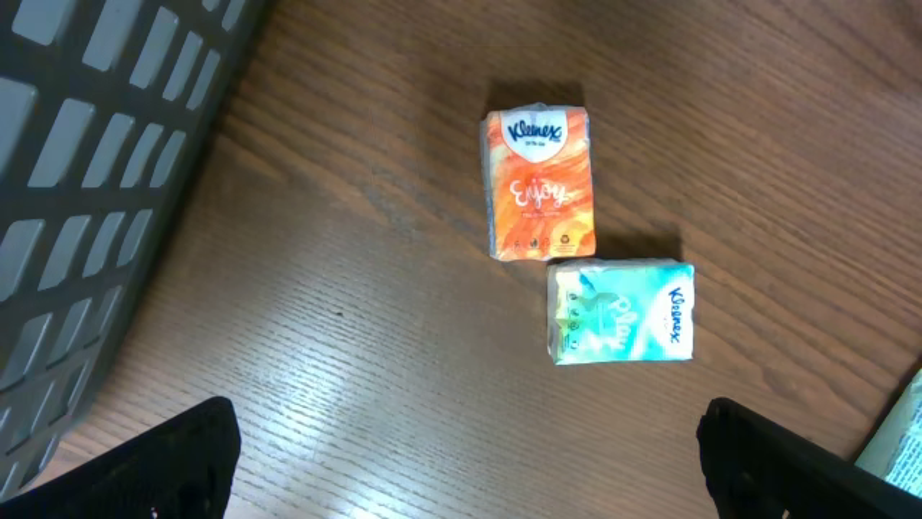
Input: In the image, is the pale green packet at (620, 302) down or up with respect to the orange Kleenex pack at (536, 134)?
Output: down
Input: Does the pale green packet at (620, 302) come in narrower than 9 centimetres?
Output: yes
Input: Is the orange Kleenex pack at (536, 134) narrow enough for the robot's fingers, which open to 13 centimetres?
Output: yes
